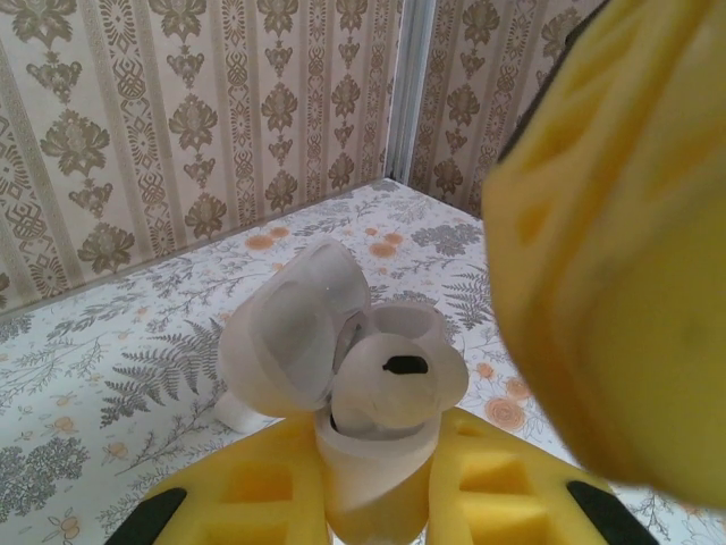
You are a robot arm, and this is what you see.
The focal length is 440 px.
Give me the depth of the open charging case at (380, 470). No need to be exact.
65 mm

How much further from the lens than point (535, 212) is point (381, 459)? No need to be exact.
25 mm

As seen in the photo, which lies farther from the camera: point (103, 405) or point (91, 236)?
point (91, 236)

